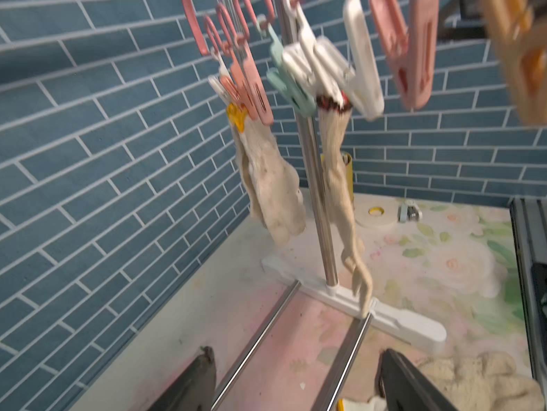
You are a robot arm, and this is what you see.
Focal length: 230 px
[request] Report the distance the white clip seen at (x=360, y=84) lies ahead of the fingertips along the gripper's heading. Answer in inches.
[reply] Around 5.6 in
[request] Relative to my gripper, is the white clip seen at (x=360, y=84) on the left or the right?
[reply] Right
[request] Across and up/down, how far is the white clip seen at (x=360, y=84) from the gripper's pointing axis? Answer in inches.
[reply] 1.9 in right, 3.8 in up
